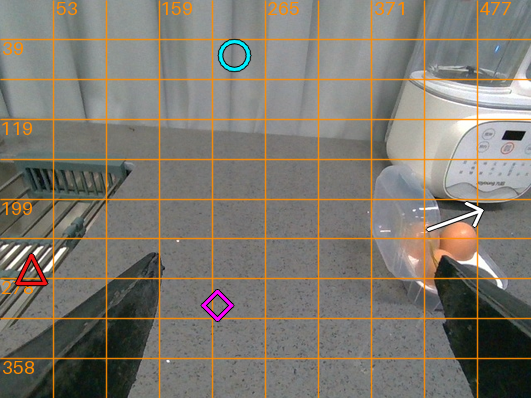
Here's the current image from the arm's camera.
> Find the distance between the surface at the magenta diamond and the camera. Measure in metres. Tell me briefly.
I'd estimate 0.344m.
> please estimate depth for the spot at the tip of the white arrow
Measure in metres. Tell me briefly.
Close to 0.533m.
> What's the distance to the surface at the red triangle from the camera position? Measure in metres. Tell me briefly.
Estimated at 0.464m.
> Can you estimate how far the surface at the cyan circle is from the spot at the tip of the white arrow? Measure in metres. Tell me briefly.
That's roughly 0.532m.
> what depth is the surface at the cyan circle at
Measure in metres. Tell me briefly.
The depth is 0.662m.
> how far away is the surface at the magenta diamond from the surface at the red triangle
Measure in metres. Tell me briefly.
About 0.304m.
